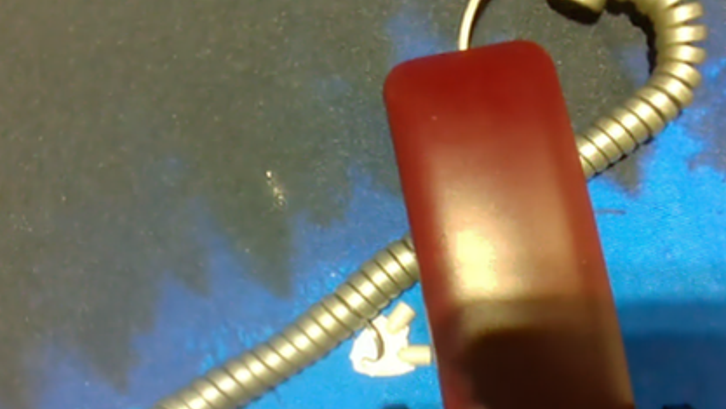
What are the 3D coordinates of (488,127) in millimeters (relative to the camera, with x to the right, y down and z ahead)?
(33, -20, 206)

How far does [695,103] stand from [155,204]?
6.46 inches

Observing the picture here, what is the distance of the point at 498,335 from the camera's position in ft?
0.65

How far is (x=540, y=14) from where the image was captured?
23.8 centimetres

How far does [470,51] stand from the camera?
0.22 m

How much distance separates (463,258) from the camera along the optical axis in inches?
7.93

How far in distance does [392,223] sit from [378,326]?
0.03 metres

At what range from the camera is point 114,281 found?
233mm

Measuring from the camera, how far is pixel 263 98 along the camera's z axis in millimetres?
237

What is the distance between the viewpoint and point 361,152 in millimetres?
235

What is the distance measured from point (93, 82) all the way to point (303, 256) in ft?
0.26

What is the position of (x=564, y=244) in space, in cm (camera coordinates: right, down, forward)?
(5.2, 1.0, 20.0)

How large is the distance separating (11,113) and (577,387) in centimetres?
17.7

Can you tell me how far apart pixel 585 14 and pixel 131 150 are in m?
0.14

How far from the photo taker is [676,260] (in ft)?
0.77

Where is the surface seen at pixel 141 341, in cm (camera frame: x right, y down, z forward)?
(-6.4, 4.0, 23.1)

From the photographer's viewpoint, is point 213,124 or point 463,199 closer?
point 463,199

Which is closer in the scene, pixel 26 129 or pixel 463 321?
pixel 463 321

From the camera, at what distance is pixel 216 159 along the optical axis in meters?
0.23

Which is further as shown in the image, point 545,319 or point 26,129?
point 26,129
